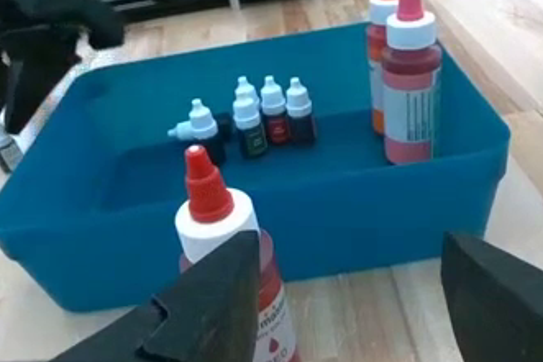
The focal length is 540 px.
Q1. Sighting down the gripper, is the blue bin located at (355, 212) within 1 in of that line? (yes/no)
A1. no

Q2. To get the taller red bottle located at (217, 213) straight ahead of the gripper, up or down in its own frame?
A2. down

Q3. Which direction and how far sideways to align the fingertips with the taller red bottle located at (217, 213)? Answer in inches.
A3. left by 1.5 in

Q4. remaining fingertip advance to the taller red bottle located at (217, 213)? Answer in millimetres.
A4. 62 mm

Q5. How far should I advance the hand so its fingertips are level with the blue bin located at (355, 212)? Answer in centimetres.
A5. 13.1 cm

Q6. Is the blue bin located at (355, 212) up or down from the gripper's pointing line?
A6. down

